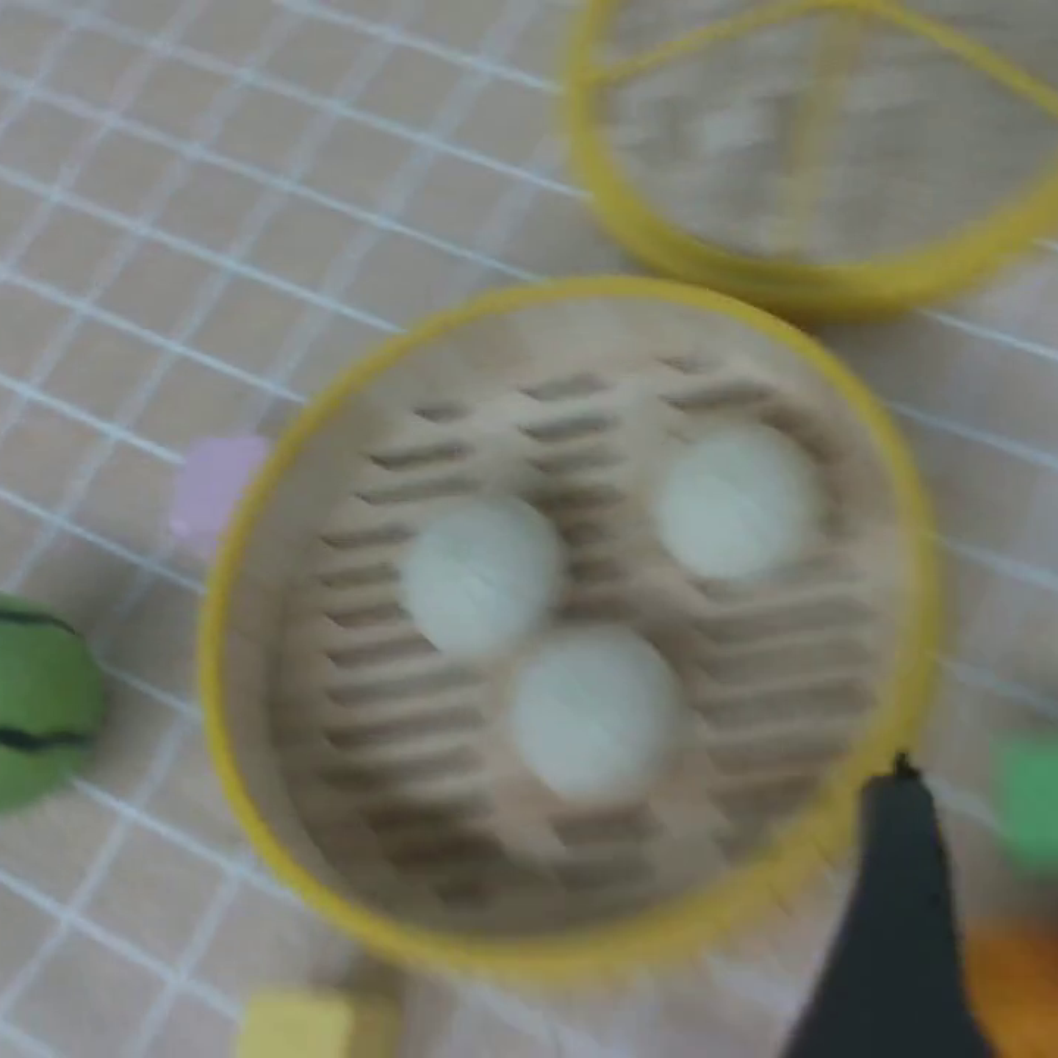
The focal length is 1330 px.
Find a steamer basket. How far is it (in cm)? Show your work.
Location: (228, 588)
Edge pixels: (235, 814), (909, 451)
Apparent span = √((909 - 235)² + (814 - 451)²) = 766 px
True span ≈ 22.2 cm
Depth = focal length × true span / apparent span = 1330 × 22.2 / 766 = 38.5 cm
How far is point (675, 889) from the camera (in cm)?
39.1
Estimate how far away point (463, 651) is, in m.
0.402
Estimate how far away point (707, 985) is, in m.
0.409
